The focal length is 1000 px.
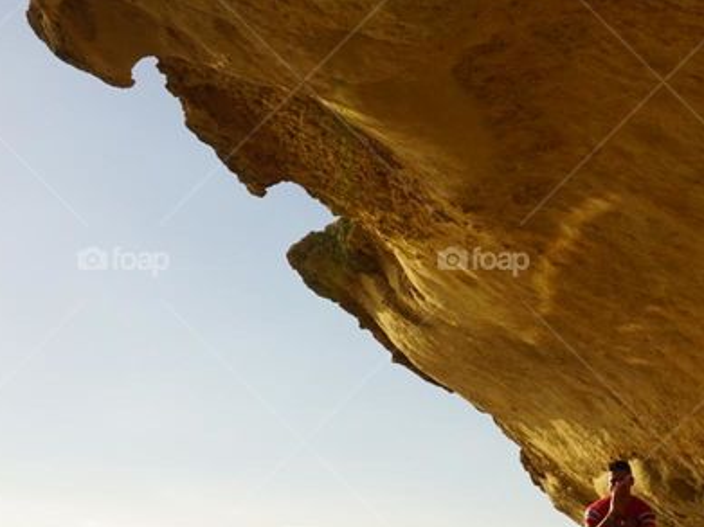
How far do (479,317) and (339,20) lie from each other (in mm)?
6779

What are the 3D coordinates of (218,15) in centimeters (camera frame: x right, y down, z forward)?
(-101, -191, 798)

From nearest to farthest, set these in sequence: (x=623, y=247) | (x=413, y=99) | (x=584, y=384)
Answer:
(x=413, y=99)
(x=623, y=247)
(x=584, y=384)

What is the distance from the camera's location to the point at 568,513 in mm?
19596

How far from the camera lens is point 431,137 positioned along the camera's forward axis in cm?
914

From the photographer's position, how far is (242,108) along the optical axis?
11.5 metres

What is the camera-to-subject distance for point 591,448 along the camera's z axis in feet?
52.1

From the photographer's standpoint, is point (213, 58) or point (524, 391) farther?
point (524, 391)

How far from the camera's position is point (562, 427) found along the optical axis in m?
15.9

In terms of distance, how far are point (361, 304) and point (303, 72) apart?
8.77 m

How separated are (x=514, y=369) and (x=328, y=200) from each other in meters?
3.99

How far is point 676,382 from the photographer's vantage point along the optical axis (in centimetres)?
1219

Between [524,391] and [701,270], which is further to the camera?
[524,391]

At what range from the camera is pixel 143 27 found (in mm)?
9338

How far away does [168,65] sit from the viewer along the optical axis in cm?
1131

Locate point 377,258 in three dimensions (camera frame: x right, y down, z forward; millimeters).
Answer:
(408, -74, 15146)

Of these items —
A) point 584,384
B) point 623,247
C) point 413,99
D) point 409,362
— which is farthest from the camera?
point 409,362

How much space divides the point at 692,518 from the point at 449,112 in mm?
9152

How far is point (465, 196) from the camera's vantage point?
33.5 feet

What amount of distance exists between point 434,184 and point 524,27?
8.71ft

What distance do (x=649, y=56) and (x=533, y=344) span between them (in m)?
6.25

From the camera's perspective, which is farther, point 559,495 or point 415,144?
point 559,495

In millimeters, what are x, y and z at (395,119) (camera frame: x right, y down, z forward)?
(399, -1265, 8915)
